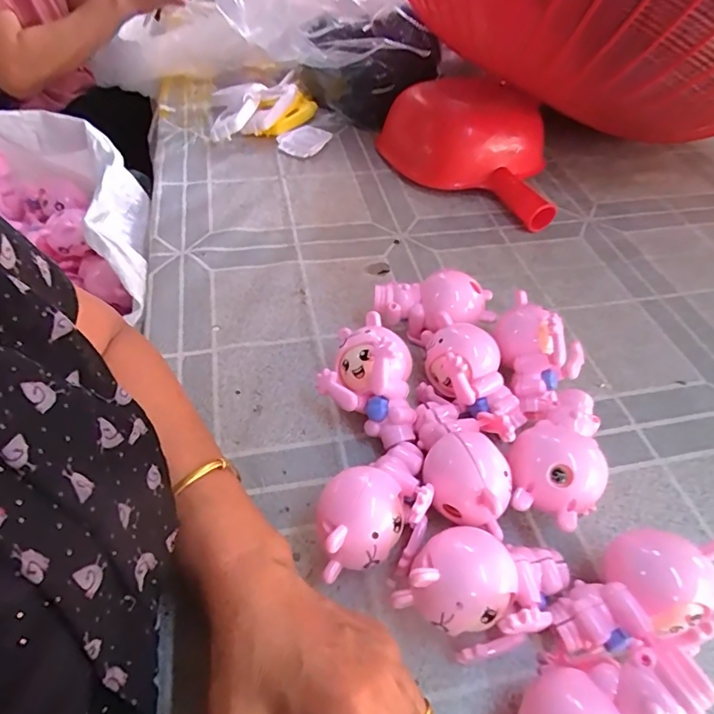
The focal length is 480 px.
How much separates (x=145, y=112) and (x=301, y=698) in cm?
90.5

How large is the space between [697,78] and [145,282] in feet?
1.663

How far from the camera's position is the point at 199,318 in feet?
1.394

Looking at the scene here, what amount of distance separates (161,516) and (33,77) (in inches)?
29.39

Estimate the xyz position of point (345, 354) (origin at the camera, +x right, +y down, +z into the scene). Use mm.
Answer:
(-8, -2, 352)

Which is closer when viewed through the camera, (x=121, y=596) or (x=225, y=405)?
(x=121, y=596)

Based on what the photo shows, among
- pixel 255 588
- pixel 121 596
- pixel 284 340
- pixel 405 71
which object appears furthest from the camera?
pixel 405 71

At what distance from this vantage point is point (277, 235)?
0.507m

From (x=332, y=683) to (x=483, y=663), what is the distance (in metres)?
0.119

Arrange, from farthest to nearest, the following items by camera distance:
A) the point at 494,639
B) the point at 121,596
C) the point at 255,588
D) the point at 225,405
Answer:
the point at 225,405
the point at 494,639
the point at 255,588
the point at 121,596

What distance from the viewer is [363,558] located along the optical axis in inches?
10.44

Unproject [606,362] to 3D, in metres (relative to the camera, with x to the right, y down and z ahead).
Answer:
(0.211, 0.004, 0.404)

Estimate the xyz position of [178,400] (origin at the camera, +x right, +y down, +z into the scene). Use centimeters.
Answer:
(-11.6, 2.8, 30.9)

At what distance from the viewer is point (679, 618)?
0.243 meters

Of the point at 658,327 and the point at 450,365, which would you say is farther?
the point at 658,327

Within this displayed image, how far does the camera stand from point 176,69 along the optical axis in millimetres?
722

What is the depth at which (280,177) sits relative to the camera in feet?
1.865

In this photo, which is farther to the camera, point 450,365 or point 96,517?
point 450,365

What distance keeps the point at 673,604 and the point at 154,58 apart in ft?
2.889

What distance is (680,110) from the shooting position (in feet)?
1.441

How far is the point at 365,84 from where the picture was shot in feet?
2.005

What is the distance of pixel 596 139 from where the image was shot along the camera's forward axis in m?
0.592

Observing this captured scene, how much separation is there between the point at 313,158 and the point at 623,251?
37.3 centimetres
